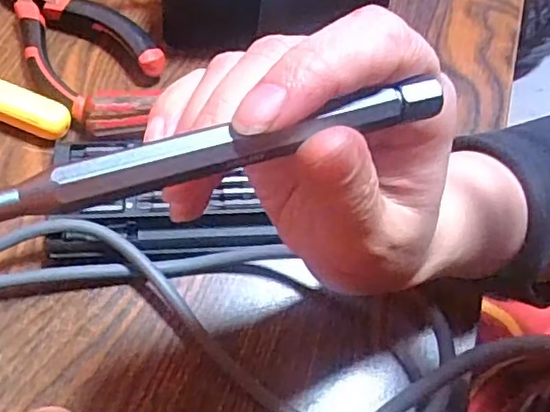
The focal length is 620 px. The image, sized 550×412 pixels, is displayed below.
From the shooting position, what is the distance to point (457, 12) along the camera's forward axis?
1.365 ft

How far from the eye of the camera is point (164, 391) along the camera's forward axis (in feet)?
0.928

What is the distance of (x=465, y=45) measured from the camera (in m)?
0.402

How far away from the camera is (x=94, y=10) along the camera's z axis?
1.191 feet

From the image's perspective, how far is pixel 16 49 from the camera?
0.362 metres

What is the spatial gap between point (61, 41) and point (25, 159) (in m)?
0.090

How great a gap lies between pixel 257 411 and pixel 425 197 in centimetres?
14.9

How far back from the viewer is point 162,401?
0.281 meters

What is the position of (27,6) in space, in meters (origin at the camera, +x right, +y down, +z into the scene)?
(-0.153, -0.123, 0.358)

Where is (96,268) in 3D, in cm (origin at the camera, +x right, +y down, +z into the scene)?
(-8.6, 2.9, 29.1)

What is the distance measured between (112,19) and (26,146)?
9.5 centimetres

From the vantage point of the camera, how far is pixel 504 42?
404 millimetres

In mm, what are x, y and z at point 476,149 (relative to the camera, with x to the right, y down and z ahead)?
(88, -26, 281)

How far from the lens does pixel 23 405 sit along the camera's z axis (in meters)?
0.268

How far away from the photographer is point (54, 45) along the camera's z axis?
0.369 meters
